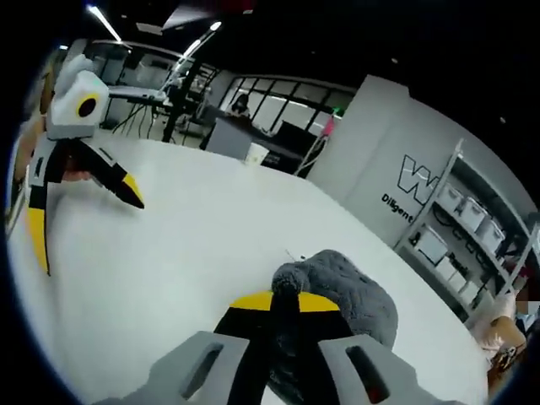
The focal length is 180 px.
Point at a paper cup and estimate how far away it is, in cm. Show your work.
Position in the image: (257, 152)
Endpoints: (251, 165), (260, 146)
Size in pixels = √((260 − 251)² + (165 − 146)²) = 21 px
True size ≈ 7.5 cm
Depth = focal length × true size / size in pixels = 180 × 7.5 / 21 = 64.3 cm
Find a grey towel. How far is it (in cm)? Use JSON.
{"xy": [326, 274], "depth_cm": 15.8}
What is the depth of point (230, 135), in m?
2.202
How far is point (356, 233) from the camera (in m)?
0.612
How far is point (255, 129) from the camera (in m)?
2.487
